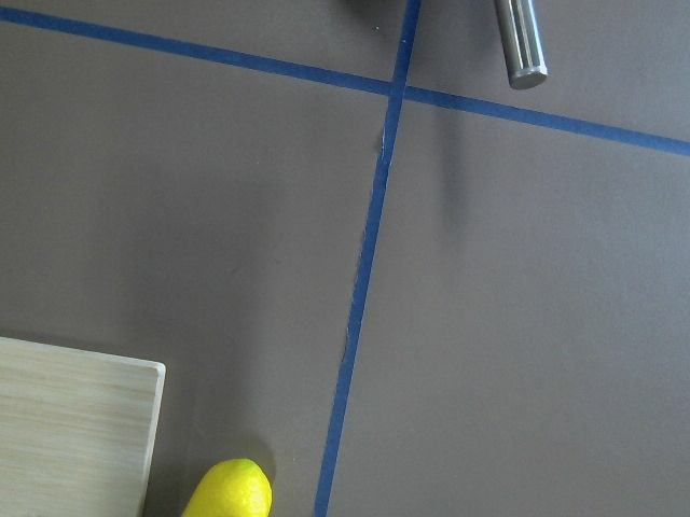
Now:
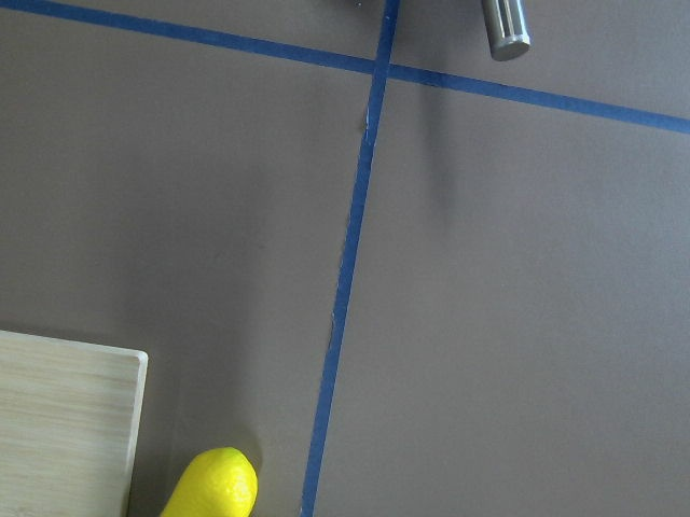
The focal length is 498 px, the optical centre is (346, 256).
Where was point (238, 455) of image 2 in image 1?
[254, 466]
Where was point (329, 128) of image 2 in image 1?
[346, 147]
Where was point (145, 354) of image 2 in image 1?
[163, 366]
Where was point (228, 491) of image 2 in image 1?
[244, 502]
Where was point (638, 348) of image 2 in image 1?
[644, 365]
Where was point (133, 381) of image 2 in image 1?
[151, 392]
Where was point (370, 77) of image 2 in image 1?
[386, 98]
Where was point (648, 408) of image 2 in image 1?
[653, 425]
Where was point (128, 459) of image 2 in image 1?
[145, 468]
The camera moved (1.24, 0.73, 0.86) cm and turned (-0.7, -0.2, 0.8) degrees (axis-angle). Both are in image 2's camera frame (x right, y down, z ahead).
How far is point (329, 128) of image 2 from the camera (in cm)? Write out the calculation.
In image 1: (346, 147)
Lens distortion: small
Corrected for the turn = (346, 147) rotated by (0.7, 0.2, -0.8) degrees = (346, 141)
Parallax in x = 346 − 329 = 17 px
Pixels from centre = 346 − 346 = 0 px
Depth = (focal length × move right − pixels from centre × move ahead) ÷ parallax = (498 × 1.24 − 0 × 0.86) ÷ 17 = (617.52 − 0) ÷ 17 = 617.52 ÷ 17 = 36.3 cm
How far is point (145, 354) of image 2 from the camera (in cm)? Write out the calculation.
In image 1: (163, 366)
Lens distortion: small
Corrected for the turn = (163, 366) rotated by (0.7, 0.2, -0.8) degrees = (167, 362)
Parallax in x = 167 − 145 = 22 px
Pixels from centre = 167 − 346 = -179 px
Depth = (focal length × move right − pixels from centre × move ahead) ÷ parallax = (498 × 1.24 − (-179) × 0.86) ÷ 22 = (617.52 − (-153.94)) ÷ 22 = 771.46 ÷ 22 = 35.1 cm
